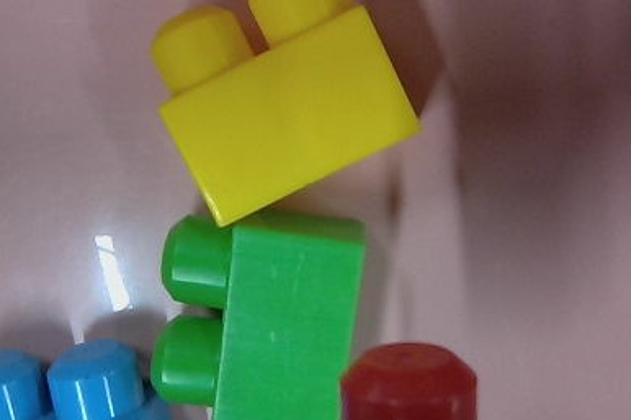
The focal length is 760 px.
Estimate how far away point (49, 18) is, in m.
0.227
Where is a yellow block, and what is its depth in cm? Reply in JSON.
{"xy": [268, 123], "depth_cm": 20.3}
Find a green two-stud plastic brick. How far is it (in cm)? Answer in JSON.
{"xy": [281, 273], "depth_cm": 21.1}
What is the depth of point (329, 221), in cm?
23.2
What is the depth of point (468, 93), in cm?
23.2
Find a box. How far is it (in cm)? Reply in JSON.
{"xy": [620, 5], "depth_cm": 22.6}
